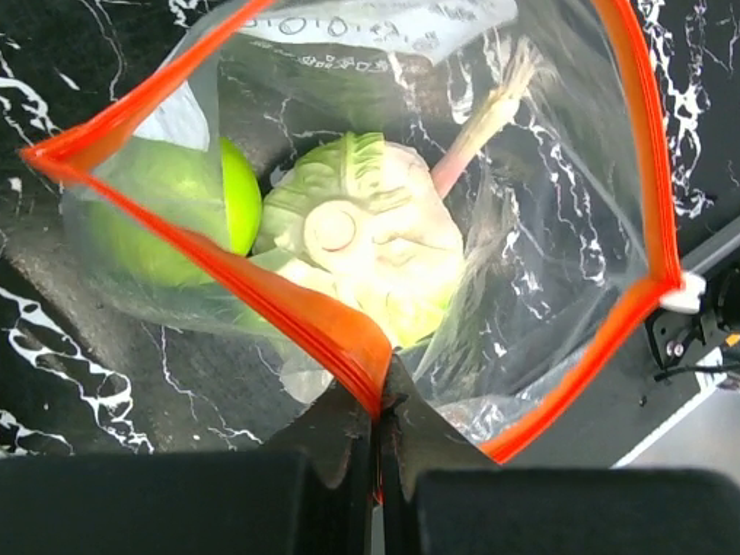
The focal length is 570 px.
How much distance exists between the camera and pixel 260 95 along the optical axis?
1.091 feet

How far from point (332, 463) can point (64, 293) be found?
0.958 ft

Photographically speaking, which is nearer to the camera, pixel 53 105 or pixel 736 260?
pixel 53 105

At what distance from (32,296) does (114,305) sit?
4.0 cm

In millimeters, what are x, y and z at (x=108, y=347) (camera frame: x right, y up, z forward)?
(-149, -40, 328)

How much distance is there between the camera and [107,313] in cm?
32.4

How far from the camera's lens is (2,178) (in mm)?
294

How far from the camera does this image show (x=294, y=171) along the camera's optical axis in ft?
1.089

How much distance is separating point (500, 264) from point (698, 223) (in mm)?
196

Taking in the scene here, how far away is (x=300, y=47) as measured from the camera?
341 millimetres

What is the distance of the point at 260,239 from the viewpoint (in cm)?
31.7

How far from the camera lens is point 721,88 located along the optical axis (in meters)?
0.464

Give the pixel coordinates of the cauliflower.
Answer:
(357, 241)

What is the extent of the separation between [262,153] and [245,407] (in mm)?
159

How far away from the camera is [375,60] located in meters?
0.362

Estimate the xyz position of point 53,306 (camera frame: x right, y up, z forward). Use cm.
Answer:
(-17.3, -1.6, 31.4)

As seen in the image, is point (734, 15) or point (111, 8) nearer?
point (111, 8)

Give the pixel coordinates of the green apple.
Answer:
[160, 211]

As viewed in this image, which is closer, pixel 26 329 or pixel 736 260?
pixel 26 329
